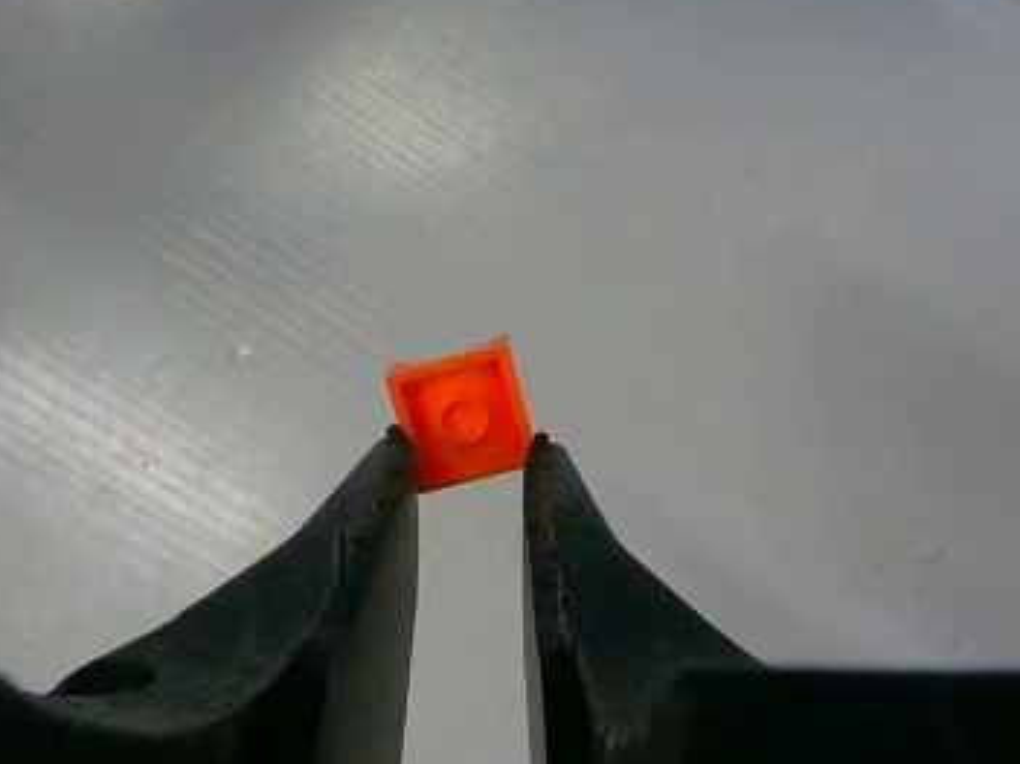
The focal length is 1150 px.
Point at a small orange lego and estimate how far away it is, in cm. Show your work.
Pixel: (460, 405)
Opposite edges: (406, 431), (521, 400)
Size in the image = √((521 − 406)² + (431 − 400)²) = 119 px
Actual size ≈ 1.5 cm
Depth = focal length × actual size / size in the image = 1150 × 1.5 / 119 = 14.5 cm
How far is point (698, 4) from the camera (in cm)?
31.0
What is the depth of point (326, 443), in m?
0.316
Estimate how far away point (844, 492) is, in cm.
30.3
